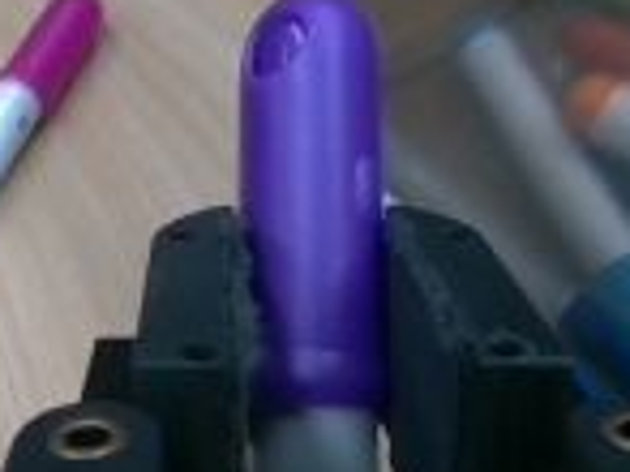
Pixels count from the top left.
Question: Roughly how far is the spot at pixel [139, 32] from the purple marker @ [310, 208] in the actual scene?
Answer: Just about 197 millimeters.

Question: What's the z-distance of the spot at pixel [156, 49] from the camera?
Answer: I'd say 279 millimeters.

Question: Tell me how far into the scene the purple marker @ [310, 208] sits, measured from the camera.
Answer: Looks like 104 millimeters.

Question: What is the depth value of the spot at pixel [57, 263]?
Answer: Estimated at 229 millimeters.

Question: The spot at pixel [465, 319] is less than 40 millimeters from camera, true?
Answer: No

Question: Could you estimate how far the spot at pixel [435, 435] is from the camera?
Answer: 81 millimeters from the camera.

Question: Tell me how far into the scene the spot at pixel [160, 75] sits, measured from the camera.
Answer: The depth is 272 millimeters.

